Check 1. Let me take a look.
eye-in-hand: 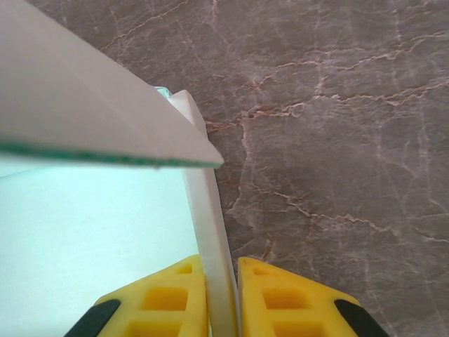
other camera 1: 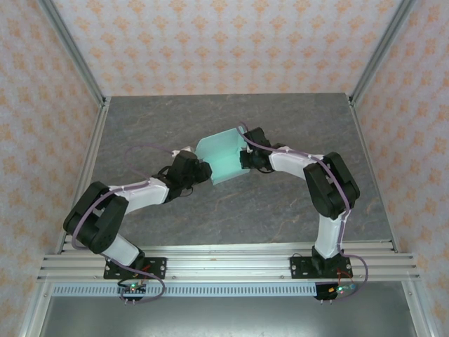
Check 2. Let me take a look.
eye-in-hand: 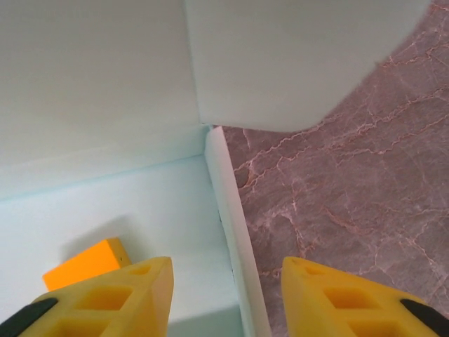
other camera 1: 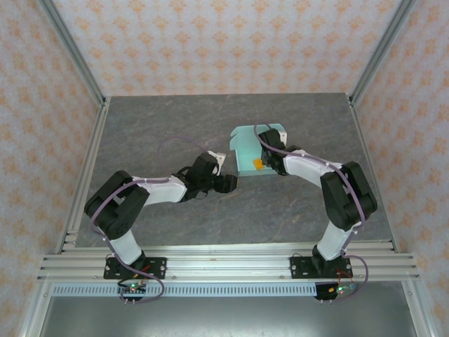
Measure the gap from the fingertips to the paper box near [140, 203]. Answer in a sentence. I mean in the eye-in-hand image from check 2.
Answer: Measured from the fingertips, the paper box near [140, 203] is 2.8 inches away.
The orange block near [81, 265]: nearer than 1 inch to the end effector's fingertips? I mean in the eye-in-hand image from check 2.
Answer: Nope.
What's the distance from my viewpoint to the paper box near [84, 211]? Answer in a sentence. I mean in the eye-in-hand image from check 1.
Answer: Along the camera's viewing axis, the paper box near [84, 211] is 5.0 inches out.
